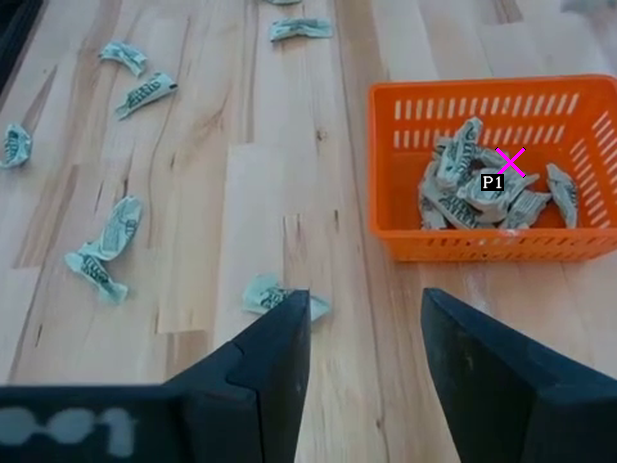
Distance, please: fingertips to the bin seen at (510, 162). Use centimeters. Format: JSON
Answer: {"estimate_cm": 23.1}
